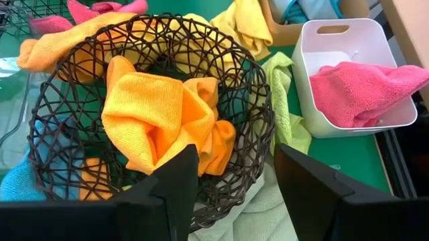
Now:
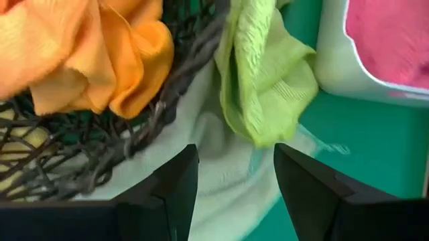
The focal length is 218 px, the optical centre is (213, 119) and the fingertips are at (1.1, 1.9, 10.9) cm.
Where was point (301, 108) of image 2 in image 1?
[307, 148]
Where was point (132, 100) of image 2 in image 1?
[219, 164]
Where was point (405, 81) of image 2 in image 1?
[350, 125]
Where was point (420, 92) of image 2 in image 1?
[359, 128]
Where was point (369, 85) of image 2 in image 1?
[334, 130]
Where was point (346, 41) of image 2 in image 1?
[318, 111]
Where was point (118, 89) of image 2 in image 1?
[212, 159]
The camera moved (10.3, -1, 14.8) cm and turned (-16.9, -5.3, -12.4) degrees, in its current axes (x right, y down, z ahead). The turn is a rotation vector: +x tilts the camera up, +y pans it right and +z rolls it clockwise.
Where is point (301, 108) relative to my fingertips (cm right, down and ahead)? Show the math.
Same point in image 1: (307, 148)
Lens distortion: small
Without the rotation = (307, 148) rotated by (16.9, 5.3, 12.4) degrees = (329, 106)
Disparity in x = 329 - 301 = 28 px
Pixels from centre = 329 - 213 = 116 px
Depth = (focal length · move right - pixels from centre · move ahead) / disparity = (218 · 10.3 - 116 · 14.8) / 28 = (2245.4 - 1716.8) / 28 = 528.6 / 28 = 18.9 cm
Right of the camera = (x - centre x) · depth / focal length = (301 - 213) · 18.9 / 218 = 7.6 cm
Down from the camera = (y - centre y) · depth / focal length = (108 - 119) · 18.9 / 218 = -1.0 cm
From the fingertips = (right, down, depth) - fingertips = (7.6, -1.0, 18.9) - (1.1, 1.9, 10.9) = (6.5, -2.9, 8.0) cm
Would closing now pinch that exact spot? no
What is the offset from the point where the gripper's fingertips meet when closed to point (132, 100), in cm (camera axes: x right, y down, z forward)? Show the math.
Same point in image 1: (219, 164)
Lens distortion: small
Without the rotation = (219, 164) rotated by (16.9, 5.3, 12.4) degrees = (236, 102)
Disparity in x = 236 - 132 = 104 px
Pixels from centre = 236 - 213 = 23 px
Depth = (focal length · move right - pixels from centre · move ahead) / disparity = (218 · 10.3 - 23 · 14.8) / 104 = (2245.4 - 340.4) / 104 = 1905 / 104 = 18.3 cm
Right of the camera = (x - centre x) · depth / focal length = (132 - 213) · 18.3 / 218 = -6.8 cm
Down from the camera = (y - centre y) · depth / focal length = (100 - 119) · 18.3 / 218 = -1.6 cm
From the fingertips = (right, down, depth) - fingertips = (-6.8, -1.6, 18.3) - (1.1, 1.9, 10.9) = (-7.9, -3.5, 7.4) cm
Would closing now pinch that exact spot? no
